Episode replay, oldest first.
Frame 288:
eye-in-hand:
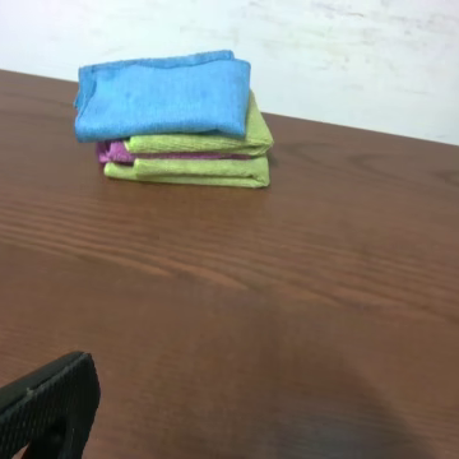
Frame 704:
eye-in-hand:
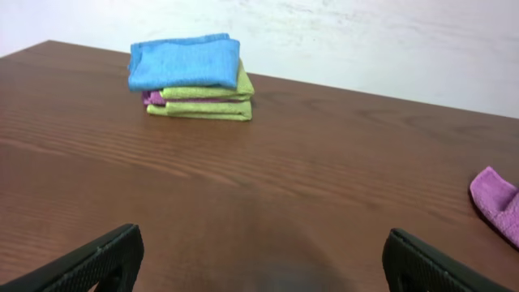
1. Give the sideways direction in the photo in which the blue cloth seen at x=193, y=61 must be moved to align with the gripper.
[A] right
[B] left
A
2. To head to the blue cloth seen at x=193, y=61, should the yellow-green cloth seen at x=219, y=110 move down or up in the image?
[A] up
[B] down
A
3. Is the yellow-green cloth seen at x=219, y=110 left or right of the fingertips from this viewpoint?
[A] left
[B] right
A
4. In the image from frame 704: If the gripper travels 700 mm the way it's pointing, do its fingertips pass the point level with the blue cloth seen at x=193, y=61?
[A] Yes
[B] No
A
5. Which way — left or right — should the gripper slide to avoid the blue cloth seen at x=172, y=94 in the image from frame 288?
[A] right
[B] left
A
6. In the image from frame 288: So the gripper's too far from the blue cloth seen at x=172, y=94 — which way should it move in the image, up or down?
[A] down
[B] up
B
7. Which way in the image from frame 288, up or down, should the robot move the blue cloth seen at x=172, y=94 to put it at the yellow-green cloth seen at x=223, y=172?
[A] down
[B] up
A
